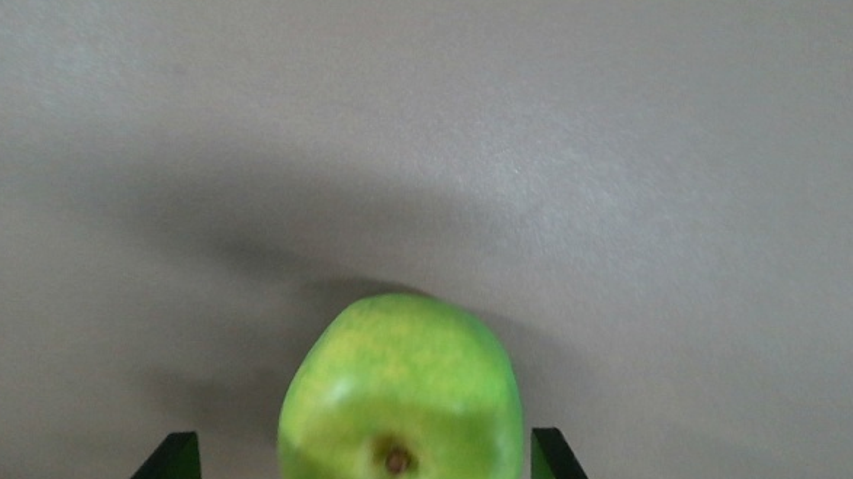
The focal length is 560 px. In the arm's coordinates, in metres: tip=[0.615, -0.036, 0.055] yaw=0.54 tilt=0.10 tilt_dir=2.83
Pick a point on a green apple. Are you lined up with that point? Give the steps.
Green apple: at (401, 433)
Spot straight below the gripper: (366, 440)
Error right in the image: about 0.011 m
Error up in the image: about 0.005 m
Image right, in the arm's axes = (cos(yaw), sin(yaw)) = (cos(0.54), sin(0.54)) = (0.858, 0.514)
Image up, in the arm's axes = (-sin(yaw), cos(yaw)) = (-0.514, 0.858)
Move = error right * image right + error up * image up = 0.011 * (0.858, 0.514) + 0.005 * (-0.514, 0.858) = (0.007, 0.010) m
Goal = tip + move = (0.615, -0.036) + (0.007, 0.010) = (0.622, -0.026) m
Length of the move = sqrt(0.007^2 + 0.010^2) = 0.012 m
Lined up (within 0.02 m)? 0.012 < 0.02, so yes
